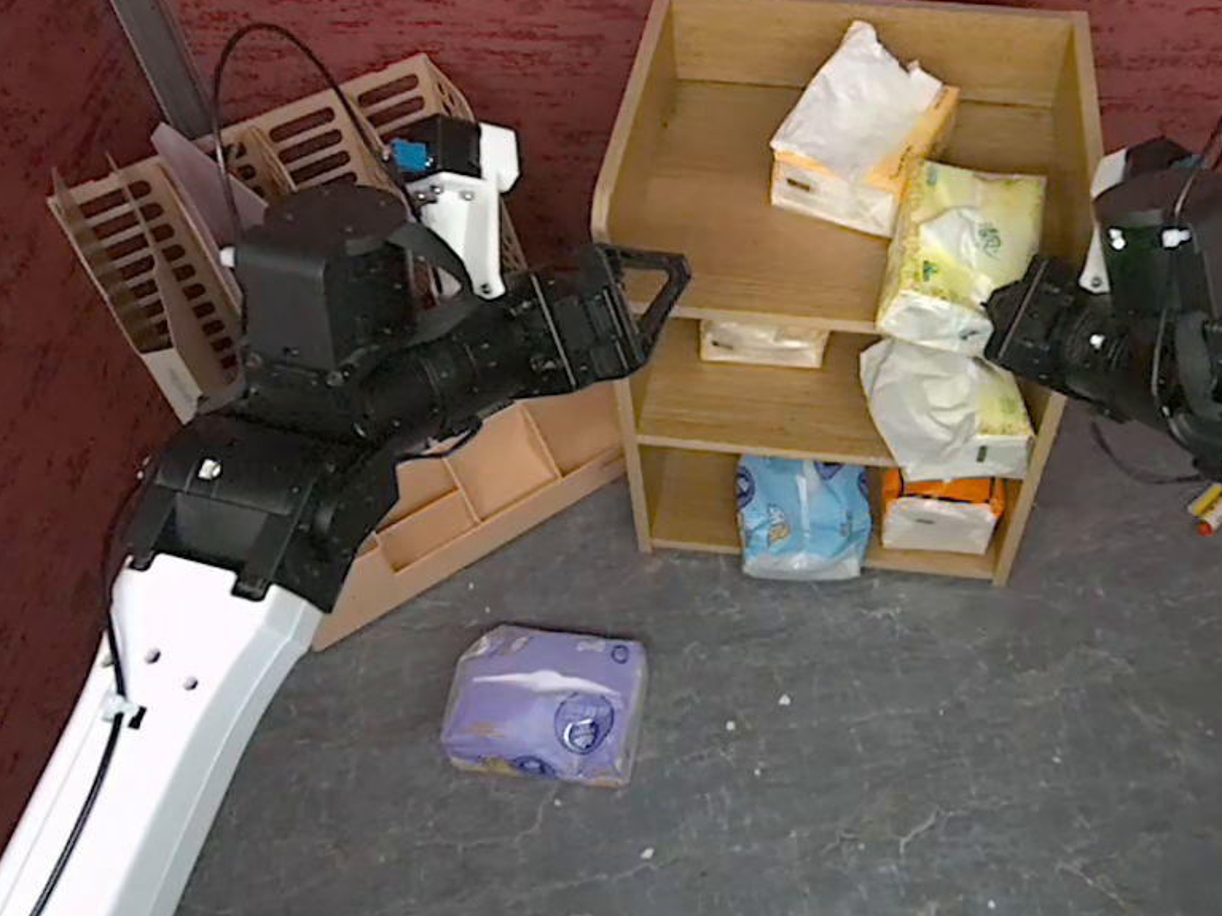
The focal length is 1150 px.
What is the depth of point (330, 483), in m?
0.463
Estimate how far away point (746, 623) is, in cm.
98.1
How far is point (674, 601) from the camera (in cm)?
99.5
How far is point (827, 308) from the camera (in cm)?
77.4
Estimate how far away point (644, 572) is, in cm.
102.3
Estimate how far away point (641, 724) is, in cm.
91.7
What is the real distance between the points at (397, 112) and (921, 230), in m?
0.555
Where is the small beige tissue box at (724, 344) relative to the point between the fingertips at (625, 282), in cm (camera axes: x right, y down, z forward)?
4.7, 2.6, 25.6
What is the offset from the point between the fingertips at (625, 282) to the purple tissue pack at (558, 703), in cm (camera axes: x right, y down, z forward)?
-7.5, 29.6, 20.0
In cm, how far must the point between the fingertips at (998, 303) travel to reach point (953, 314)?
2.9
